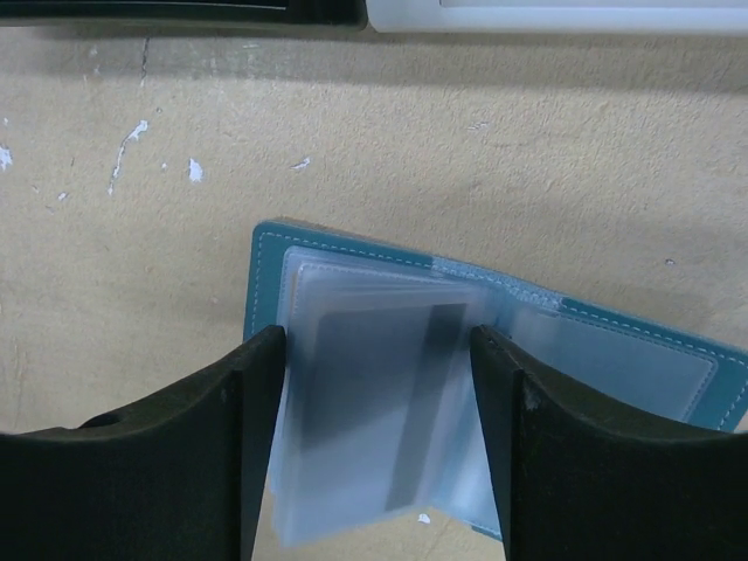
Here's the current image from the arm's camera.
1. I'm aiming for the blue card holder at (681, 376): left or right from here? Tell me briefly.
Easy: right.
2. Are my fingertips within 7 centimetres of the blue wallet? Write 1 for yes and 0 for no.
1
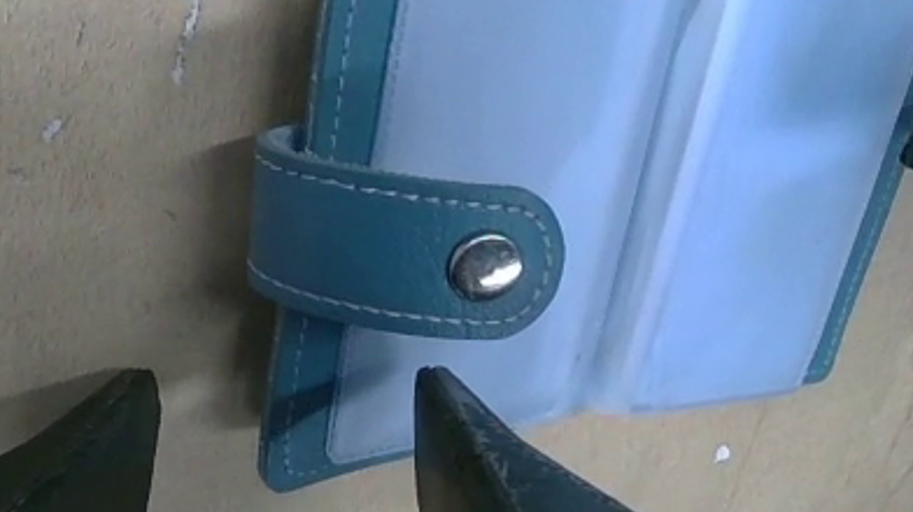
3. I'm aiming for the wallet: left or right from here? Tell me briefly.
Easy: right.
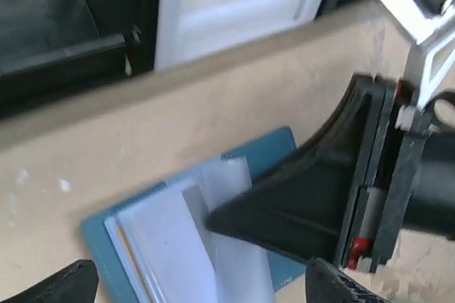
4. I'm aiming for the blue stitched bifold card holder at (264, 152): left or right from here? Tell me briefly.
Easy: right.
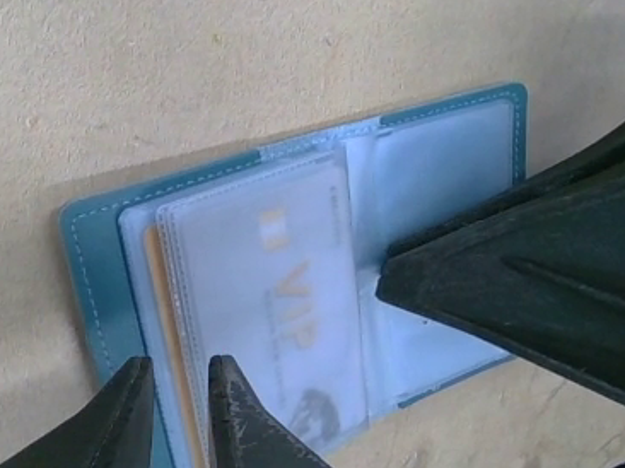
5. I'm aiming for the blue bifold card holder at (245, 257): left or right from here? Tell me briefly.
Easy: right.
